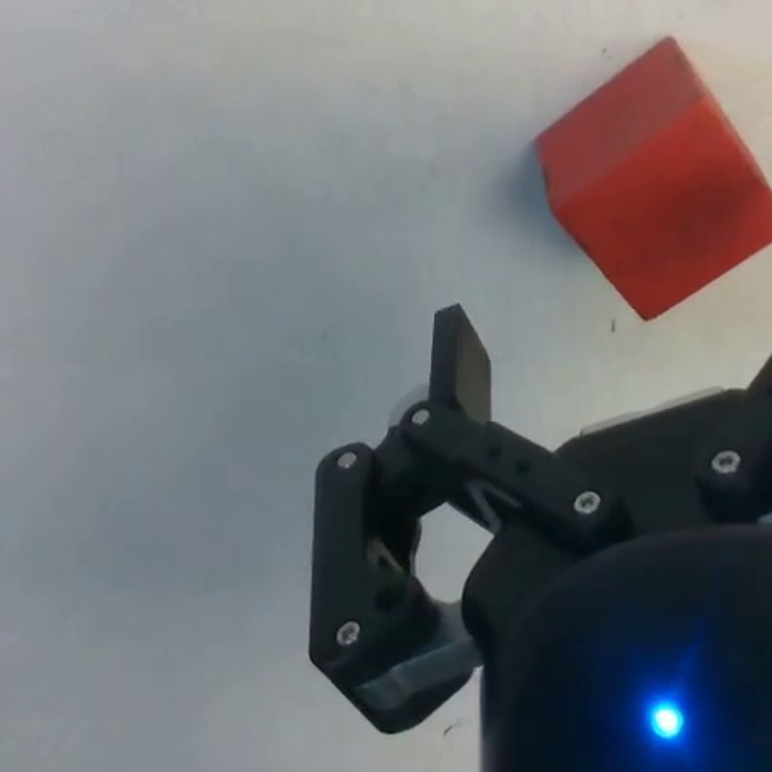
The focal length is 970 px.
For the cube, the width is 5 cm.
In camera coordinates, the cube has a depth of 25 cm.
